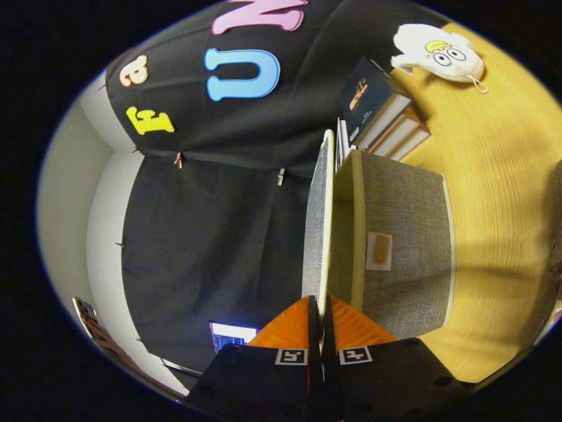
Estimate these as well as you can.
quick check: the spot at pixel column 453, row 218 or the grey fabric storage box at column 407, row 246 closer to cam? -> the grey fabric storage box at column 407, row 246
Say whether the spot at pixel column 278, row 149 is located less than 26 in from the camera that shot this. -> no
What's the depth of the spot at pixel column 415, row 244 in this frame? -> approx. 16.8 cm
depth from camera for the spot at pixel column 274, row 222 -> approx. 108.3 cm
